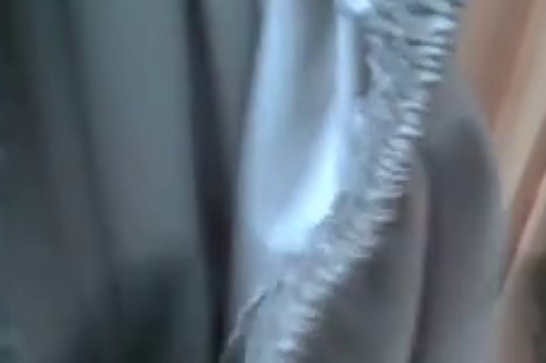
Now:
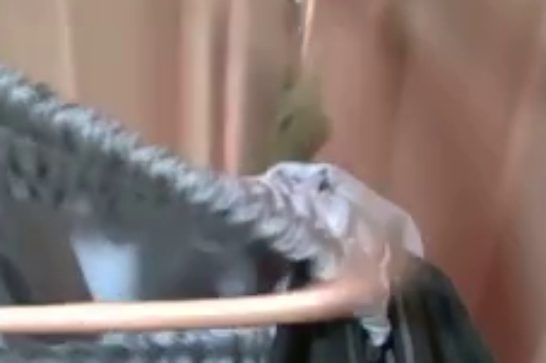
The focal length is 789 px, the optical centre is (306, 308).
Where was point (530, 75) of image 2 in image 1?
out of view
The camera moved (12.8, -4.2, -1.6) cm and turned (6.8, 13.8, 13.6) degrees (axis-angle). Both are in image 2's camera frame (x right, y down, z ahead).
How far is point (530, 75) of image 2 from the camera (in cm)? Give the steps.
In image 1: out of view, so can't triangulate
Depth ≈ 52.7 cm
